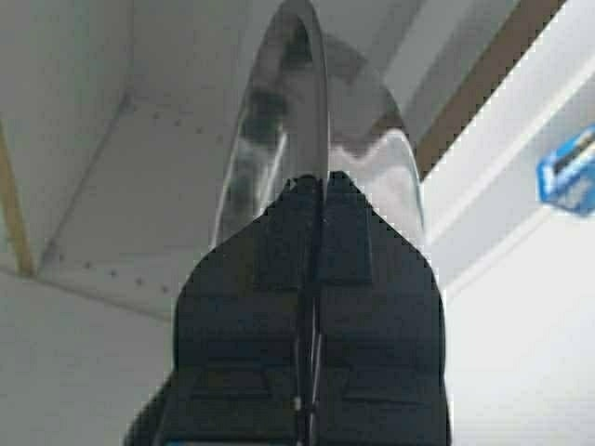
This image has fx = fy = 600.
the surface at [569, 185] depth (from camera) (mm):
669
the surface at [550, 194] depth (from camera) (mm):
697
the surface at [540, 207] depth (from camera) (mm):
835
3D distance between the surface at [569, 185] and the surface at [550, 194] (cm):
3
